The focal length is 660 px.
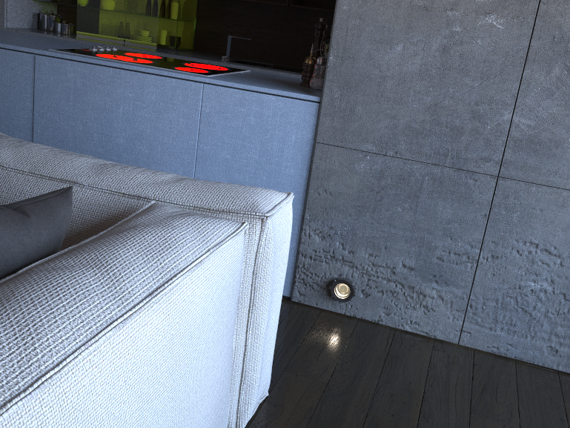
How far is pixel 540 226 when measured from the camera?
2347 mm

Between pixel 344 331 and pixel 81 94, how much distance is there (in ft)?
4.84

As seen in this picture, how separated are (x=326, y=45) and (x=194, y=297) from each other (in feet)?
14.0

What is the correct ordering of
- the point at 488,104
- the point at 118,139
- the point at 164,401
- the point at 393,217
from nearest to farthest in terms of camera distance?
the point at 164,401 < the point at 488,104 < the point at 393,217 < the point at 118,139

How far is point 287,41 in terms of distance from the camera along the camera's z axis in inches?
216

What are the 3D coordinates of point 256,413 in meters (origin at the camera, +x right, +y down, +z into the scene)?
(-0.09, 0.59, 1.94)

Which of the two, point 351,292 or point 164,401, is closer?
point 164,401

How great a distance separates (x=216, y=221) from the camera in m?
1.50

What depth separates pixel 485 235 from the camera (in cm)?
241

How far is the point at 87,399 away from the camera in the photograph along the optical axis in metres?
0.94

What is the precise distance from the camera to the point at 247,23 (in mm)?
5558

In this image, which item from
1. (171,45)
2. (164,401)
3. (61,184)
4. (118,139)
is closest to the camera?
(164,401)

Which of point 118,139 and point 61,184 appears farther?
point 118,139

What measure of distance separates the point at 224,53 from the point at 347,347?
3.85 m

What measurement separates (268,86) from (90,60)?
77cm

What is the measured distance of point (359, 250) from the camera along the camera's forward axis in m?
2.57

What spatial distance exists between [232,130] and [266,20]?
3169 mm

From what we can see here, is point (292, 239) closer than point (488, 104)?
No

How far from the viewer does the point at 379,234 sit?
8.30 ft

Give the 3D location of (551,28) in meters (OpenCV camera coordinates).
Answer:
(0.87, -0.61, 2.18)

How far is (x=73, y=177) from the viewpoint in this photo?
176 centimetres

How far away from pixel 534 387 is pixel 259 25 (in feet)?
13.2

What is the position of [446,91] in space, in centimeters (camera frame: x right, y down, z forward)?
(57, -43, 233)
